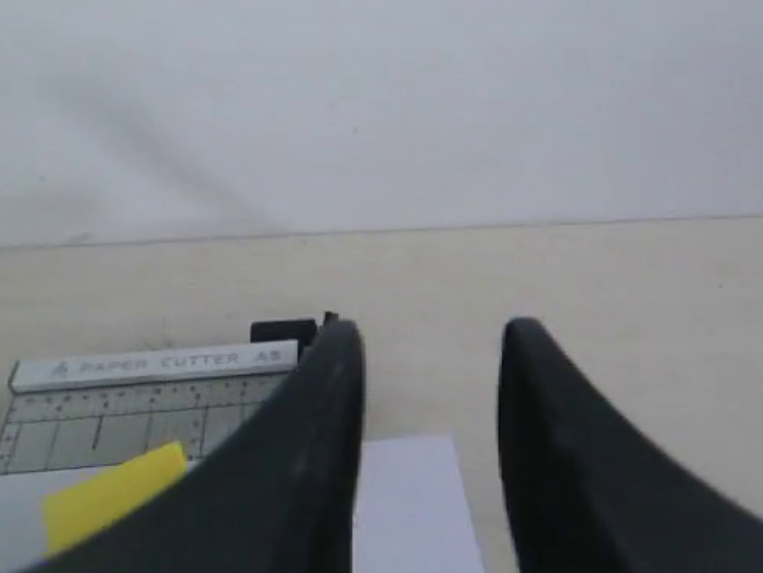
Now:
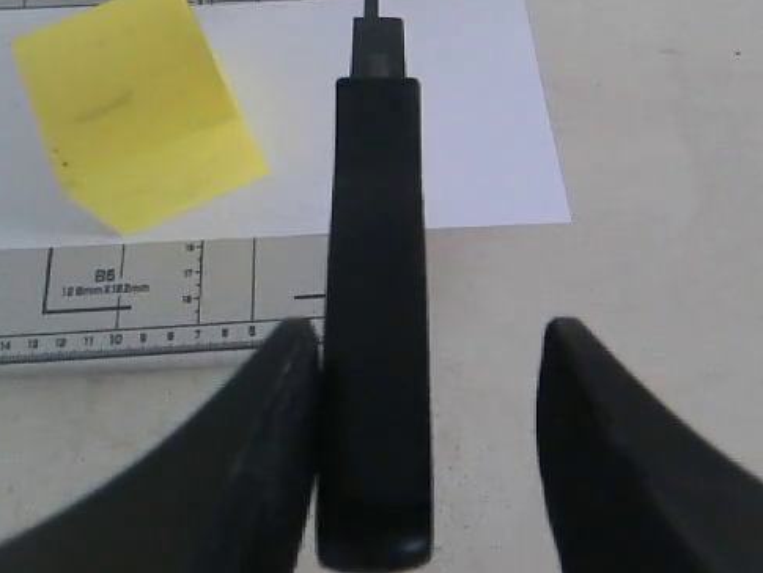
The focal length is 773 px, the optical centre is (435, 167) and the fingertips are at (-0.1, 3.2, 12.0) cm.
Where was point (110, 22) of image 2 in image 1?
[121, 481]
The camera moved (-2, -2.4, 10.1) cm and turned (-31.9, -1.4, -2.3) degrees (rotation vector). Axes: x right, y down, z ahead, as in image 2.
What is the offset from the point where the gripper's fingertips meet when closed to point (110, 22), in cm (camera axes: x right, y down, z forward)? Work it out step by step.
In image 1: (121, 481)
Lens distortion: small
With the camera's turn undone = (121, 481) rotated by (31.9, 1.4, 2.3) degrees = (157, 21)
Parallax in x = 157 - 110 = 47 px
Pixels from centre = 157 - 435 = -278 px
Depth = (focal length × move right - pixels from centre × move ahead) / parallax = (773 × (-2) - (-278) × 10.1) / 47 = (-1546 - (-2807.8)) / 47 = 1261.8 / 47 = 26.8 cm
Right of the camera = (x - centre x) × depth / focal length = (110 - 435) × 26.8 / 773 = -11.3 cm
Down from the camera = (y - centre y) × depth / focal length = (22 - 167) × 26.8 / 773 = -5.0 cm
Offset = (right, down, depth) - fingertips = (-11.3, -5.0, 26.8) - (-0.1, 3.2, 12.0) = (-11.2, -8.2, 14.8) cm
Between the fingers? no
